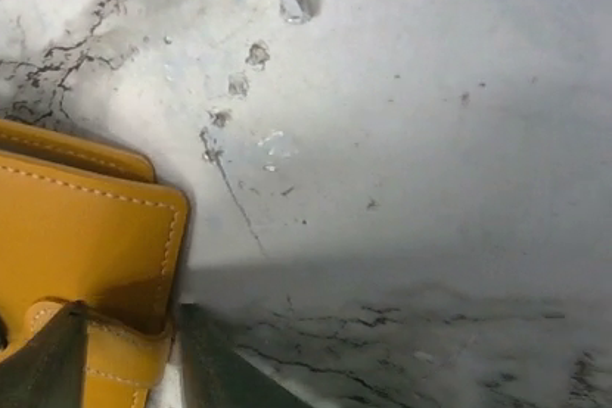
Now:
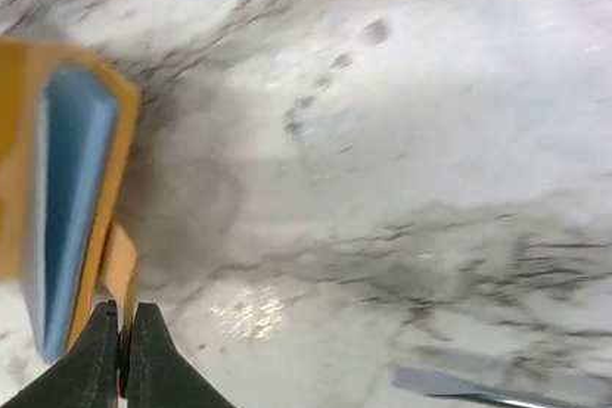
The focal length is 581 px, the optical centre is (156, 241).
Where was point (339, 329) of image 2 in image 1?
out of view
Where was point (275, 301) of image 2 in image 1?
hidden
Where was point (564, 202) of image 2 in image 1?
out of view
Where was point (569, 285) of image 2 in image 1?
out of view
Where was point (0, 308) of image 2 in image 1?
out of view
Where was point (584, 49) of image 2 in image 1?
out of view
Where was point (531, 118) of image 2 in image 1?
out of view
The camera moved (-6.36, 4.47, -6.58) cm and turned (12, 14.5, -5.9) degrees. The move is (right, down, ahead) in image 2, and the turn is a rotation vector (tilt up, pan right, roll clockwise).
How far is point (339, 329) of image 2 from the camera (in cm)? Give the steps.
Same point in image 1: out of view, so can't triangulate
Depth by eye ≈ 19.6 cm
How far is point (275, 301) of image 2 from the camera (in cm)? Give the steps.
Same point in image 1: hidden, so can't triangulate
Depth by eye ≈ 20.6 cm
